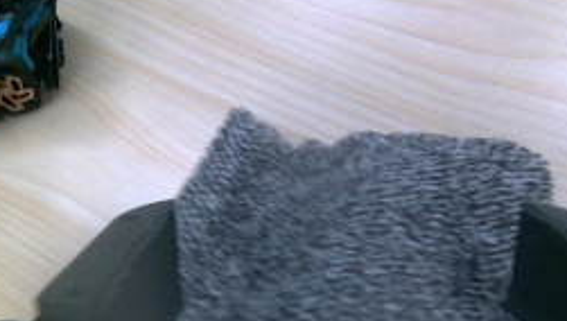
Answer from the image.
The surface at (161,71) — depth? Answer in millimeters. Digits only.

197

Need to know if the surface at (360,19) is further from the camera than the surface at (14,37). Reply YES or NO.

YES.

Checking: how far is the surface at (405,98) from my camera right now? Answer in millimeters. Digits only.

179

What is the direct line distance between the surface at (14,37) and the surface at (319,96)? Answer in millimeters. Digits only.

107

Report the depth value at the surface at (98,139). Answer in millimeters. Digits only.

180

